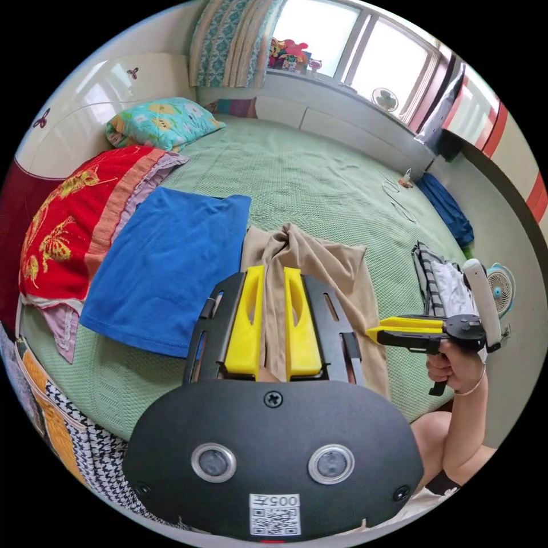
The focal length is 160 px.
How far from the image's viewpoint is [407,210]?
0.816 m

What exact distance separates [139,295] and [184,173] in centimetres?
56.6

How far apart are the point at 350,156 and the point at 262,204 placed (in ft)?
4.124

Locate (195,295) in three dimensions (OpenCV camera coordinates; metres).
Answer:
(-0.152, 0.032, 0.276)

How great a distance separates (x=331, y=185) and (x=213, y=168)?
0.538 meters

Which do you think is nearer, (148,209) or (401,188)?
(148,209)

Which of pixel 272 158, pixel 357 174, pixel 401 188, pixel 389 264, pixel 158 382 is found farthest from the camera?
pixel 401 188

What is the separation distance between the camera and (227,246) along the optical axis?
337 millimetres

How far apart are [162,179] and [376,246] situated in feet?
2.896

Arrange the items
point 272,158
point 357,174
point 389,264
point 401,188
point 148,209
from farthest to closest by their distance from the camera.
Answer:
point 401,188 > point 357,174 > point 272,158 > point 389,264 > point 148,209

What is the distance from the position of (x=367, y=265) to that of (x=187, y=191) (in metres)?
0.661

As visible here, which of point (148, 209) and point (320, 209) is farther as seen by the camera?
point (320, 209)

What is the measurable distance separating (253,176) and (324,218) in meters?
0.342

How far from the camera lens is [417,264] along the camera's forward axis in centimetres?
52.5

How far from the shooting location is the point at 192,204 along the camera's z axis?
0.387 metres

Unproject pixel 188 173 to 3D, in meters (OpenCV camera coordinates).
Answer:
(-0.367, -0.432, 0.520)

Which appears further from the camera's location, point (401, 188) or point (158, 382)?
point (401, 188)

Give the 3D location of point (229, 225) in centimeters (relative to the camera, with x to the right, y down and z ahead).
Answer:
(-11.5, -12.8, 37.1)

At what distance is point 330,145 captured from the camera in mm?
1134

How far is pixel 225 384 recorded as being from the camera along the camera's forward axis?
52 millimetres

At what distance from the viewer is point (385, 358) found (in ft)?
1.094

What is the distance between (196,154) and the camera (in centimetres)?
61.2

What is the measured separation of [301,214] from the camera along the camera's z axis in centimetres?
49.1
